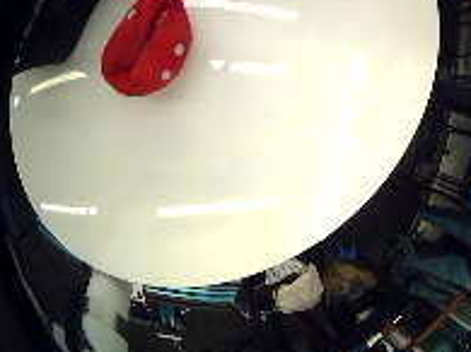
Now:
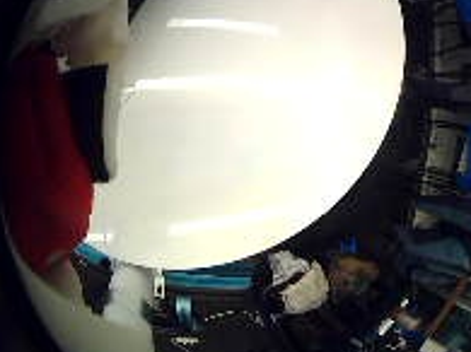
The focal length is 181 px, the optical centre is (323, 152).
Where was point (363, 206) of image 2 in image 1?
[368, 208]
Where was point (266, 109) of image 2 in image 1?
[253, 111]
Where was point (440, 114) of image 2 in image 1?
[459, 119]
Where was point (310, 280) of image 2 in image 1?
[304, 283]
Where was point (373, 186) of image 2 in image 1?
[380, 189]
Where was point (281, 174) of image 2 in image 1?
[270, 196]
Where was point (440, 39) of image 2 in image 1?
[466, 41]
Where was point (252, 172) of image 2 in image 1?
[231, 193]
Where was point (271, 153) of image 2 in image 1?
[258, 169]
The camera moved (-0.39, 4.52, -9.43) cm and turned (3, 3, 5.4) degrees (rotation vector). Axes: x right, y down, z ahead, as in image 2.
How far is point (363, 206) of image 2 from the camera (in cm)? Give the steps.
Same point in image 1: (368, 208)
Lens distortion: small
With the camera's turn undone = (368, 208) rotated by (-3, -3, -5.4) degrees = (364, 214)
Disparity in y = 214 - 206 = 8 px, too small to triangulate
Estimated depth: about 161.3 cm
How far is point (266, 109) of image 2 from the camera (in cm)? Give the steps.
Same point in image 1: (253, 111)
Lens distortion: small
With the camera's turn undone = (253, 111) rotated by (-3, -3, -5.4) degrees = (239, 127)
Disparity in x = 239 - 266 = -27 px
Pixels from centre = 239 - 323 = -84 px
Depth = (focal length * move right - pixels from centre * move ahead) / disparity = (181 * (-0.39) - (-84) * (-9.43)) / (-27) = (-70.59 - 792.12) / (-27) = -862.71 / (-27) = 32.0 cm
